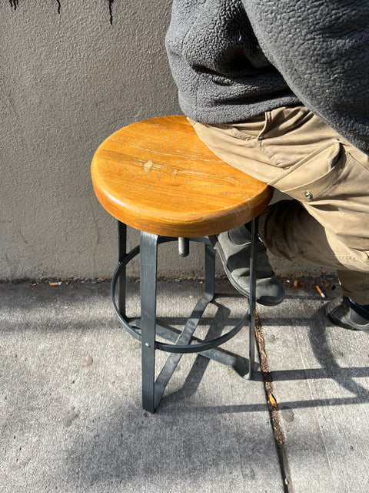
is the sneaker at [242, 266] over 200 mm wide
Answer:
Nope.
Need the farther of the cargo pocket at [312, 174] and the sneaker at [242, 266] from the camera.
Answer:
The sneaker.
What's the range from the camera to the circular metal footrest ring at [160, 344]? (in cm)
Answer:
About 135.9 cm.
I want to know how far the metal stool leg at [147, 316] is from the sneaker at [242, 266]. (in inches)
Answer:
About 13.5 in.
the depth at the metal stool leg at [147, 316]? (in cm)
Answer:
About 130.0 cm.
